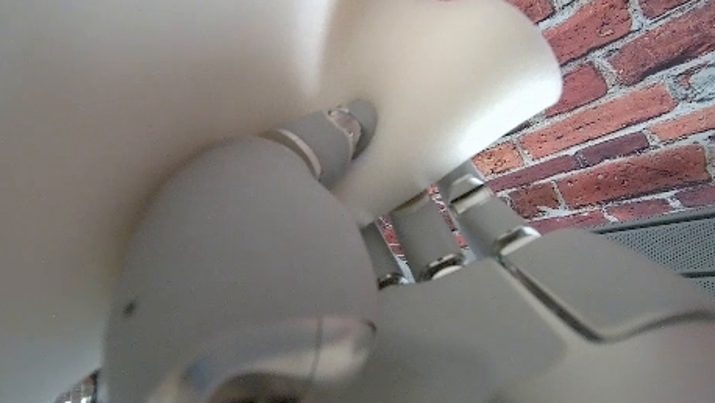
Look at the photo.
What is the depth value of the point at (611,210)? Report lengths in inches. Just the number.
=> 24.9
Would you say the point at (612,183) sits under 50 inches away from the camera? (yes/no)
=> Yes.
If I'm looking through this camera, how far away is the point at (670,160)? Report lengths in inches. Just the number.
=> 21.5
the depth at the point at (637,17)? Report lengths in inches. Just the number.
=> 16.0
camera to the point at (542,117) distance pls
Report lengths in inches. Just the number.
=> 21.6
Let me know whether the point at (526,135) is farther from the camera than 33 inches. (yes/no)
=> No.
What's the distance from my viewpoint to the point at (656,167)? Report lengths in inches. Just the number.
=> 22.1
